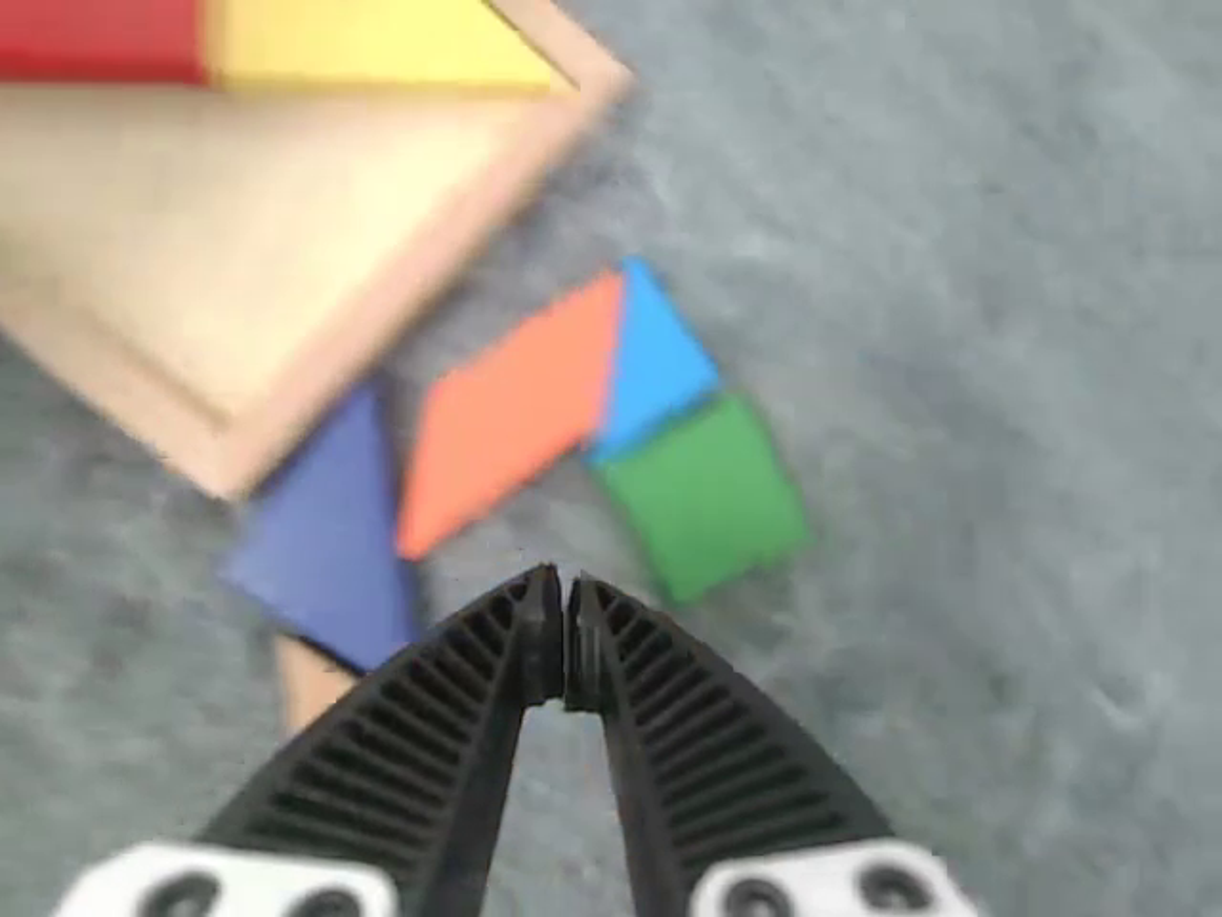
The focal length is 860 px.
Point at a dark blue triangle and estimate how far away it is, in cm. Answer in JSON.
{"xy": [335, 545], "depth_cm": 17.0}
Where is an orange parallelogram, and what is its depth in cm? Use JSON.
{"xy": [506, 409], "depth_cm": 17.9}
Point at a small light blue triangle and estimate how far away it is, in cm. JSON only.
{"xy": [659, 356], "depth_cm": 18.6}
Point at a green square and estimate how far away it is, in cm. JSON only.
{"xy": [701, 497], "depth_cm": 18.5}
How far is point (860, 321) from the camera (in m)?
0.204
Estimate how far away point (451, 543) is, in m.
0.183
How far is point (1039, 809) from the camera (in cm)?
20.7
